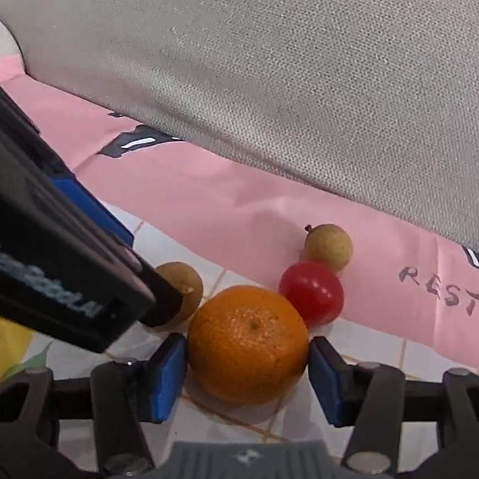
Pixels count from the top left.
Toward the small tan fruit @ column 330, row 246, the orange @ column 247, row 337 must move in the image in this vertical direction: up.
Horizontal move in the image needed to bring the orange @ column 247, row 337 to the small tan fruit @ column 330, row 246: right.
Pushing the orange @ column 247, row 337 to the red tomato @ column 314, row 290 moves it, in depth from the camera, farther
